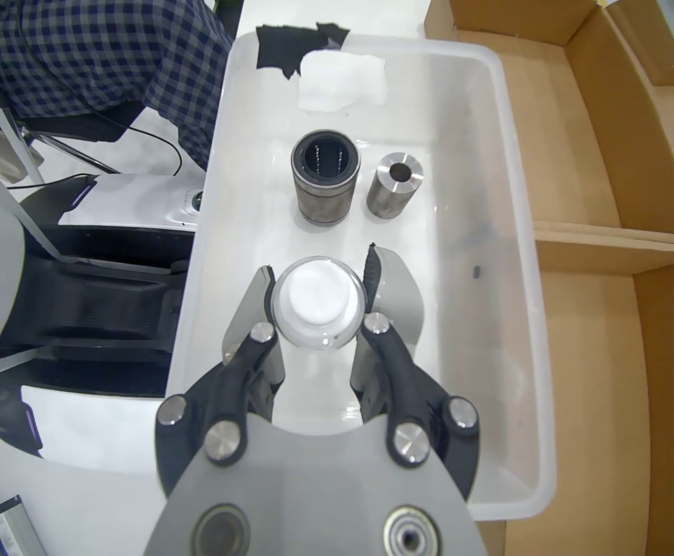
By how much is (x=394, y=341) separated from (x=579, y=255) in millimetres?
212

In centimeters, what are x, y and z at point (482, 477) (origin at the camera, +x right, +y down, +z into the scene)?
(8.9, 11.9, 13.4)

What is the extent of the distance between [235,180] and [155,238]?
1.431ft

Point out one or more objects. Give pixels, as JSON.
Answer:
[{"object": "clear plastic bin", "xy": [519, 209]}]

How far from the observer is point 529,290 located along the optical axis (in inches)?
5.33

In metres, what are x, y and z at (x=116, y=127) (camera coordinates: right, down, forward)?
(-0.395, -0.266, 0.445)

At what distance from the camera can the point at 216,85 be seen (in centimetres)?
37.6

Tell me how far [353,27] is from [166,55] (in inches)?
9.97

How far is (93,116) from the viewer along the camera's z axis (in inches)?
16.43

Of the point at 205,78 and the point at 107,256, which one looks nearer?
the point at 205,78

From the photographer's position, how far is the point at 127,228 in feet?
1.597

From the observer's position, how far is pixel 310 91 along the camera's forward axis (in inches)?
8.36

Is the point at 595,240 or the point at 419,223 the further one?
the point at 419,223

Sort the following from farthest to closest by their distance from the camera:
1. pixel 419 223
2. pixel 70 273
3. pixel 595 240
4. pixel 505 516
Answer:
1. pixel 70 273
2. pixel 419 223
3. pixel 595 240
4. pixel 505 516

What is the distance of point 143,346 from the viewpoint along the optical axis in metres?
0.526

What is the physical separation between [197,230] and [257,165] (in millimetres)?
147

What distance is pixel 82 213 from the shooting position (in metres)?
0.491

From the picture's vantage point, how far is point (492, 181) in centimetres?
16.8
